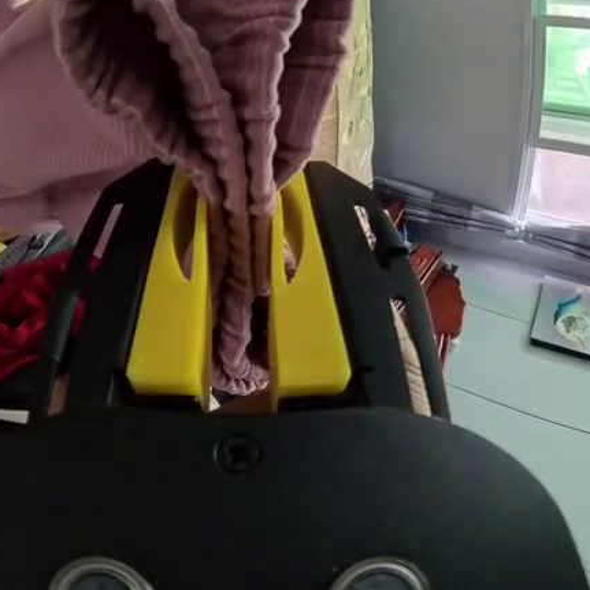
[request] How distant is the surface at (x=425, y=221) from the surface at (x=533, y=78)?
[reply] 1.36 m
[request] Depth comparison between the surface at (x=411, y=19) and the surface at (x=589, y=256): which is farther?
[reply] the surface at (x=589, y=256)
[request] Please verify whether the lens is less than 5.5 m from the surface at (x=503, y=233). Answer yes or no.
[reply] yes
[request] What distance is the surface at (x=401, y=140) from the camera at?
[reply] 2.71 m
[request] Can you see whether the surface at (x=425, y=221) or the surface at (x=533, y=78) is farther from the camera?
[reply] the surface at (x=425, y=221)
[request] depth from camera for the surface at (x=392, y=21)
[reply] 2.15 m
[request] How much is the distance from the surface at (x=411, y=19) to the surface at (x=392, y=21)?
[reply] 0.14 m
